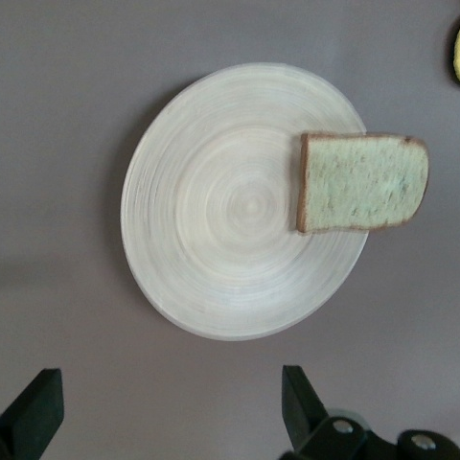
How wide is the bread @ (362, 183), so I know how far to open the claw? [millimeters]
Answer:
145 millimeters.
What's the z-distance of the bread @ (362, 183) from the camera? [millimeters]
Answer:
415 millimeters.
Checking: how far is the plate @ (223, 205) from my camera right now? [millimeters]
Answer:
421 millimeters.
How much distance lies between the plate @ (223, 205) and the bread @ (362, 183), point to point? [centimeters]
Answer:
15.8 centimeters.
